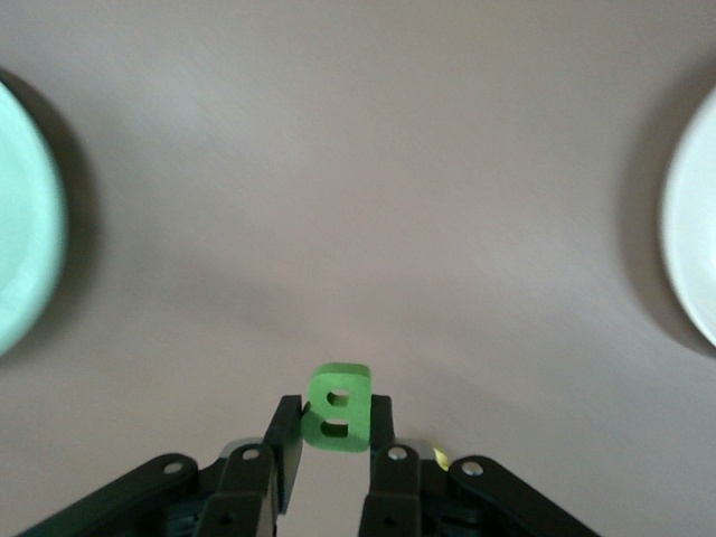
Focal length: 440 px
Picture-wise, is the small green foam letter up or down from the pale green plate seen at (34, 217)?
down
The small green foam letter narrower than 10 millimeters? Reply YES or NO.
NO.
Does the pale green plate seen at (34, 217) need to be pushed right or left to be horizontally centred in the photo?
right
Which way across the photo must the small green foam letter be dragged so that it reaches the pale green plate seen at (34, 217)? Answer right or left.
left
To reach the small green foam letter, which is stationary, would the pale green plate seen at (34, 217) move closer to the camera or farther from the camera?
closer
